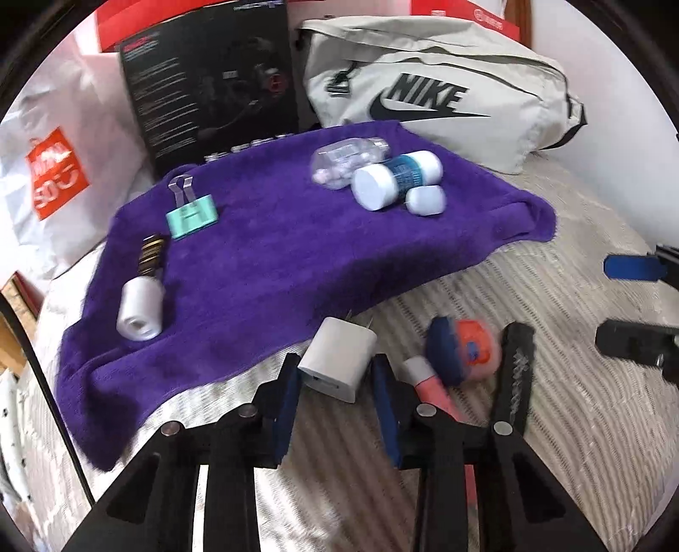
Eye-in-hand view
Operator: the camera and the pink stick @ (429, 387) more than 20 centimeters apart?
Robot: Nope
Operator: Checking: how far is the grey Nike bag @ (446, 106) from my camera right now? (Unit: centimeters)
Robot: 22 centimeters, roughly.
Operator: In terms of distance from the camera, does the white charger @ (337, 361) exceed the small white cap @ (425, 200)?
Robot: Nope
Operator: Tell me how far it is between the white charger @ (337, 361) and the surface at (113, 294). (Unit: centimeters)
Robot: It comes to 17 centimeters.
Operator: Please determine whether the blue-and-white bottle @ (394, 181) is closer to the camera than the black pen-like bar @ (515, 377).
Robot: Nope
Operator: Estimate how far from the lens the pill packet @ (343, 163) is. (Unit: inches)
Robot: 8 inches.
